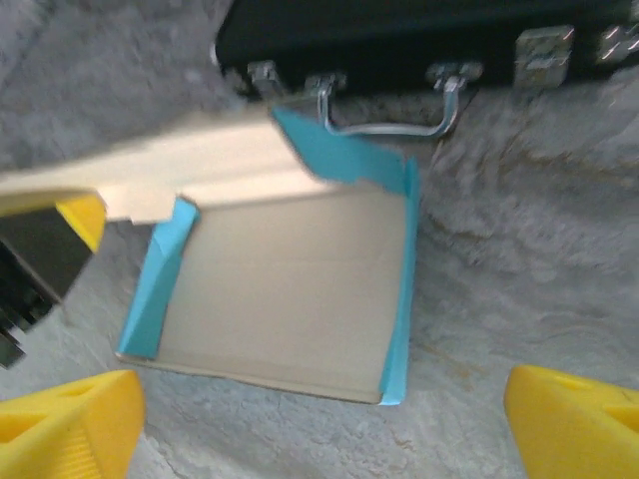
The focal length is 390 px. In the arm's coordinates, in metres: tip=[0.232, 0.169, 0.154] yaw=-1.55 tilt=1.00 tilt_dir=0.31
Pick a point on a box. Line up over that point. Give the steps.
Box: at (290, 280)
Spot straight below the gripper: (432, 419)
Error right in the picture ~ -0.080 m
Error up in the picture ~ 0.088 m
Picture right, in the arm's axes = (cos(yaw), sin(yaw)) = (cos(-1.55), sin(-1.55)) = (0.021, -1.000)
Picture up, in the arm's axes = (-sin(yaw), cos(yaw)) = (1.000, 0.021)
Move = error right * picture right + error up * picture up = -0.080 * (0.021, -1.000) + 0.088 * (1.000, 0.021) = (0.086, 0.082) m
New position = tip + move = (0.232, 0.169) + (0.086, 0.082) = (0.318, 0.251) m
Distance to move = sqrt(0.086**2 + 0.082**2) = 0.119 m
Lined up already (within 0.02 m)? 0.119 >= 0.02, so no
